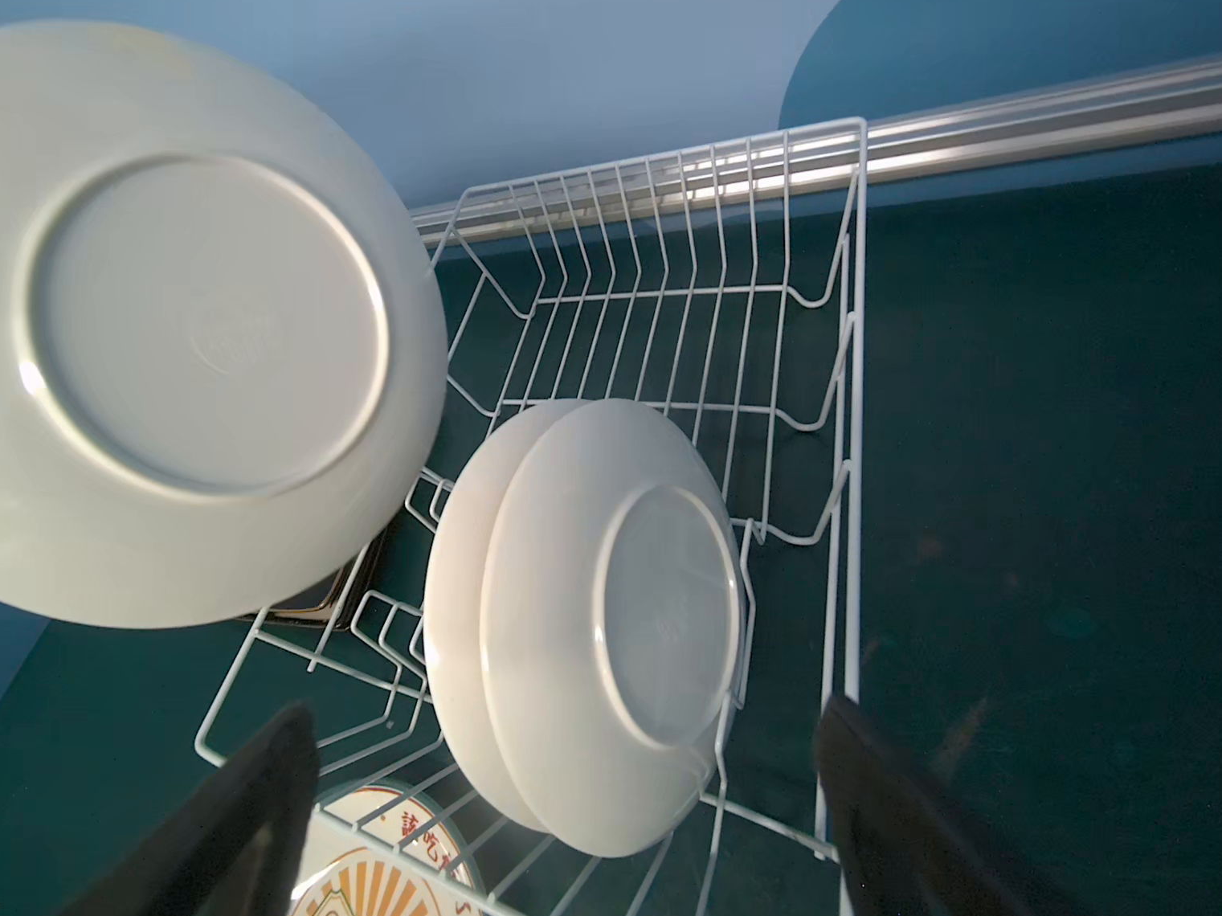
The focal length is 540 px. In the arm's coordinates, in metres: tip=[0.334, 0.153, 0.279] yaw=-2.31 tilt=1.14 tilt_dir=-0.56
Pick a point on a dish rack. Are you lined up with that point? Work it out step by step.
Dish rack: pixel (611, 312)
Going straight down, the gripper lands at: (730, 823)
Gap right in the picture ≈ -0.039 m
Gap up in the picture ≈ 0.366 m
Picture right, in the arm's axes = (cos(yaw), sin(yaw)) = (cos(-2.31), sin(-2.31)) = (-0.674, -0.739)
Picture up, in the arm's axes = (-sin(yaw), cos(yaw)) = (0.739, -0.674)
Move = gap right · picture right + gap up · picture up = -0.039 · (-0.674, -0.739) + 0.366 · (0.739, -0.674) = (0.297, -0.218) m
Goal = tip + move = (0.334, 0.153) + (0.297, -0.218) = (0.631, -0.065) m
Distance to move = √(0.297² + (-0.218)²) = 0.368 m
Lined up (within 0.02 m)? 0.368 ≥ 0.02, so no
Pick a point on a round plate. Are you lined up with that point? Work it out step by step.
Round plate: pixel (135, 423)
Going straight down, the gripper lands at: (730, 823)
Gap right in the picture ≈ -0.143 m
Gap up in the picture ≈ 0.090 m
Picture right, in the arm's axes = (cos(yaw), sin(yaw)) = (cos(-2.31), sin(-2.31)) = (-0.674, -0.739)
Picture up, in the arm's axes = (-sin(yaw), cos(yaw)) = (0.739, -0.674)
Move = gap right · picture right + gap up · picture up = -0.143 · (-0.674, -0.739) + 0.090 · (0.739, -0.674) = (0.163, 0.045) m
Goal = tip + move = (0.334, 0.153) + (0.163, 0.045) = (0.497, 0.198) m
Distance to move = √(0.163² + 0.045²) = 0.169 m
Lined up (within 0.02 m)? 0.169 ≥ 0.02, so no
